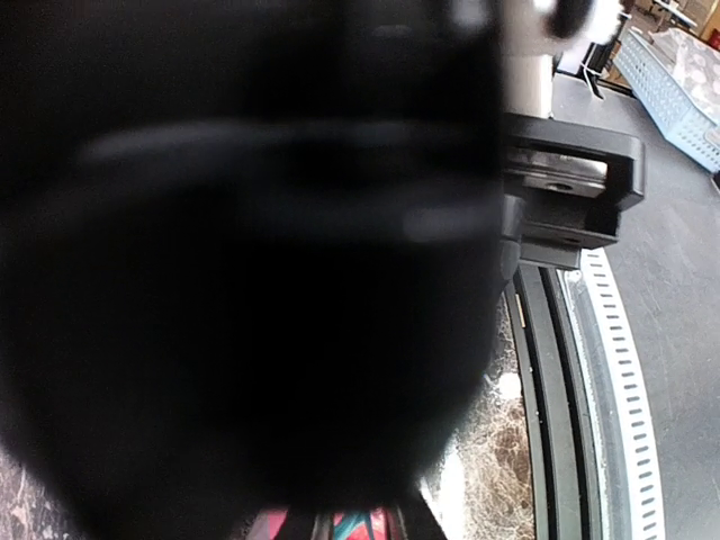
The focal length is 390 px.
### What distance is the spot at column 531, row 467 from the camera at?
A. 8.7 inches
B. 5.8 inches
A.

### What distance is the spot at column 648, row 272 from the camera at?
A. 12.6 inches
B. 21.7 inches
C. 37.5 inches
A.

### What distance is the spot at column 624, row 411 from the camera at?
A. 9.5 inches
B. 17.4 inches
A.

